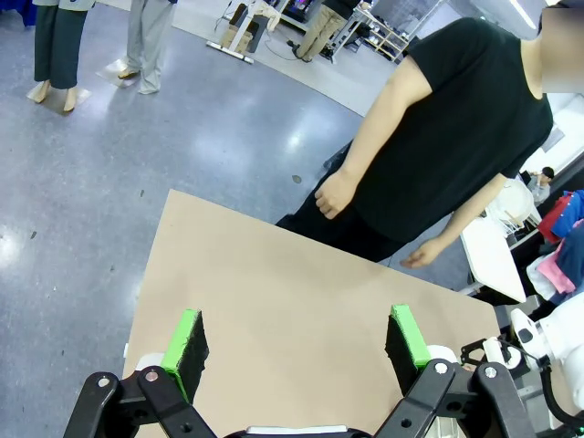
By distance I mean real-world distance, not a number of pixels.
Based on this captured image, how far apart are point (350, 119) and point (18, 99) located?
2.898 metres

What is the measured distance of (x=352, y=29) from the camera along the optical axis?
4.190m

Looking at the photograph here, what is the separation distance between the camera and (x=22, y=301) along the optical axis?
0.938 meters

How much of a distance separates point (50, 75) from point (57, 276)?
1.121 meters

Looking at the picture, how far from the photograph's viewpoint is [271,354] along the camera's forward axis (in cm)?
53.8

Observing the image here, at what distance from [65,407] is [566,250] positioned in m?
2.505

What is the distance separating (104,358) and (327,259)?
92.2 centimetres

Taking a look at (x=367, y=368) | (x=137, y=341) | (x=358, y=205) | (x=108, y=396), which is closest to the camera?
(x=108, y=396)

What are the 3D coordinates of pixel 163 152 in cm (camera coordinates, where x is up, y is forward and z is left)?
(39.4, 170.5, 70.1)

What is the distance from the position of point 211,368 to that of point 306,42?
3.647m

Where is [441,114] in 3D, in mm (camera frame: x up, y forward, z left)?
(228, 613, -311)

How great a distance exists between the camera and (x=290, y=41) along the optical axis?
3692 millimetres

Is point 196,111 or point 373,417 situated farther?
point 196,111

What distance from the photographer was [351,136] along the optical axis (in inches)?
117.52

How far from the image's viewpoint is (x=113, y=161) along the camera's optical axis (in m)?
1.496

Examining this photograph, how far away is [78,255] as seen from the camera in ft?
3.838

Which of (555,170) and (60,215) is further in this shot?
(555,170)

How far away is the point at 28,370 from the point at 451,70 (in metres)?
1.524

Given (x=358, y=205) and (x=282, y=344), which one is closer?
(x=282, y=344)

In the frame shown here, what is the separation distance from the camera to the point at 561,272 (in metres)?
1.504

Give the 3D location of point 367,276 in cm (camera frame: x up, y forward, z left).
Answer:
(-12.5, 78.1, -18.4)

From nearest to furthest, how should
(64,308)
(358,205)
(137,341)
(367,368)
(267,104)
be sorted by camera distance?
(137,341) < (367,368) < (358,205) < (64,308) < (267,104)

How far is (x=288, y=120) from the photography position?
2.550m
